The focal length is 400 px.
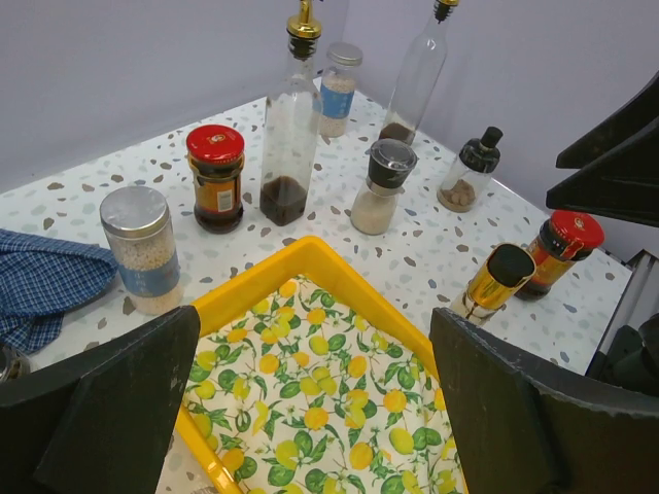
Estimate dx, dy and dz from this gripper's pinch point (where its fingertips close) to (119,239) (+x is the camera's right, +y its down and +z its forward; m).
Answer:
(-0.184, -0.034, 0.207)

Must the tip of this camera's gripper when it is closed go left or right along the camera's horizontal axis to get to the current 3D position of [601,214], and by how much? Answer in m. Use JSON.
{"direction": "right", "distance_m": 0.181}

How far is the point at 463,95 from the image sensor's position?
771 mm

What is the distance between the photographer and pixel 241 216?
0.559m

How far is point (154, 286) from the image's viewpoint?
1.375 feet

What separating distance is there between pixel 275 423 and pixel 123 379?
32.0 cm

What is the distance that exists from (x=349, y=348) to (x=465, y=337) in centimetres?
33.5

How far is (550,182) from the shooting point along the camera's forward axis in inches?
29.09

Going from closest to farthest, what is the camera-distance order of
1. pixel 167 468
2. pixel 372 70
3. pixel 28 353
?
pixel 167 468, pixel 28 353, pixel 372 70

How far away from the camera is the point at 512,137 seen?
2.443ft

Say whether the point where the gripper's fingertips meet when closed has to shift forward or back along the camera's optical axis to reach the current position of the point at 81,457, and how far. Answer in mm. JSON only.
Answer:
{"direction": "back", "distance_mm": 69}

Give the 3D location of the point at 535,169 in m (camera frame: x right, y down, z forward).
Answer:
(0.372, -0.151, 0.743)

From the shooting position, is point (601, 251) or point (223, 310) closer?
point (223, 310)

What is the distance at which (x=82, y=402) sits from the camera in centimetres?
7.9

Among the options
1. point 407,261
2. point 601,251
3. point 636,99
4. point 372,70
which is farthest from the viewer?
point 372,70

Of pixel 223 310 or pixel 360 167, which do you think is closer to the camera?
pixel 223 310

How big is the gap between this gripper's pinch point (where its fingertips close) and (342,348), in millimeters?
301

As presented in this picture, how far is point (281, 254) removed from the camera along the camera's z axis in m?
0.473

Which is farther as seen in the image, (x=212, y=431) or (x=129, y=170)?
(x=129, y=170)

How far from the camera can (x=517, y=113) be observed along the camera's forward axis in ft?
2.359

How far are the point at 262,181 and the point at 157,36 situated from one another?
0.276 meters

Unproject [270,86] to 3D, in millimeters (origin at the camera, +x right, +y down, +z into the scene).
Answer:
(-135, -335, 821)

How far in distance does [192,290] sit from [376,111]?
0.540 m

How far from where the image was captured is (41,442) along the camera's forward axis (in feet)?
0.224

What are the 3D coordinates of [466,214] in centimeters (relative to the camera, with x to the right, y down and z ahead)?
(22.0, -6.0, 67.5)

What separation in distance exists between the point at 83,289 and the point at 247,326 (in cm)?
18.4

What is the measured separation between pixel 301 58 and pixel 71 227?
363 mm
